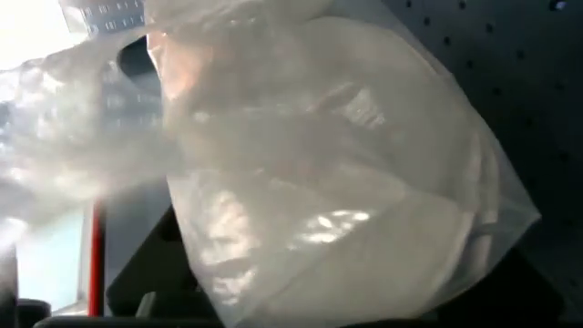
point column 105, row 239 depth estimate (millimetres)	264
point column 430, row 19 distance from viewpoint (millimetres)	222
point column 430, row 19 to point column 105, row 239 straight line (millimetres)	325
